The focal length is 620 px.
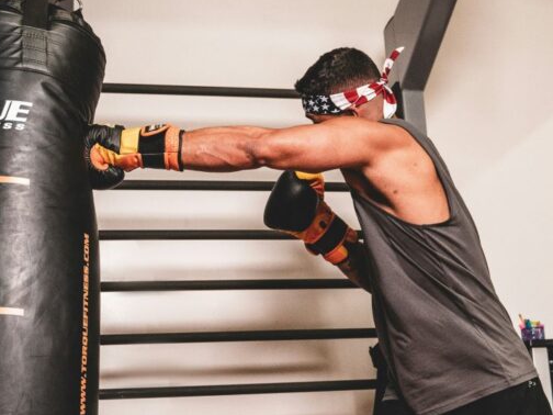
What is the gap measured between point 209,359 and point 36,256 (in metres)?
1.06

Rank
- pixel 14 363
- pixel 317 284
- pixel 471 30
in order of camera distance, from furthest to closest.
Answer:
pixel 471 30 > pixel 317 284 > pixel 14 363

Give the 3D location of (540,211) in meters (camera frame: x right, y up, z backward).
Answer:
(1.10, -0.02, -2.54)

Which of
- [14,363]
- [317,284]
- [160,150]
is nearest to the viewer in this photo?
[14,363]

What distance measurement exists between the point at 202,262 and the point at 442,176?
1005 mm

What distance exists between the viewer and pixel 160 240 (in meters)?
2.24

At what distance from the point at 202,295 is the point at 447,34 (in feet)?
5.01

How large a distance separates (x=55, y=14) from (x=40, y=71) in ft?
0.57

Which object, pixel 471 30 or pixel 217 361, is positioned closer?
pixel 217 361

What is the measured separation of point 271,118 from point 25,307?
139 centimetres

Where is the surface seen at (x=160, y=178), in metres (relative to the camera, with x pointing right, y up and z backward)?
(-0.43, 0.11, -2.29)

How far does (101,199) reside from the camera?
7.37ft

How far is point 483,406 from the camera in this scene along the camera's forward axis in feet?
4.74

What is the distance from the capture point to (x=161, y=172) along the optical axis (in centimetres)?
233

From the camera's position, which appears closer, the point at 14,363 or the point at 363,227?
the point at 14,363

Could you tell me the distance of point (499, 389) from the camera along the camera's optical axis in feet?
4.72

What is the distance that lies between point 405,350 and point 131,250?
111 cm

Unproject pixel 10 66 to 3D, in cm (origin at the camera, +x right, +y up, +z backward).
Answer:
(-57, 30, -133)

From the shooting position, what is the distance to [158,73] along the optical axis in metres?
2.36

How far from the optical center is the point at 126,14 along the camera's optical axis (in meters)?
2.40

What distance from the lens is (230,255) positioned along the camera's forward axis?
89.7 inches

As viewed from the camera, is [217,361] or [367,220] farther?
[217,361]

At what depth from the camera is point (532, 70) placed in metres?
2.67
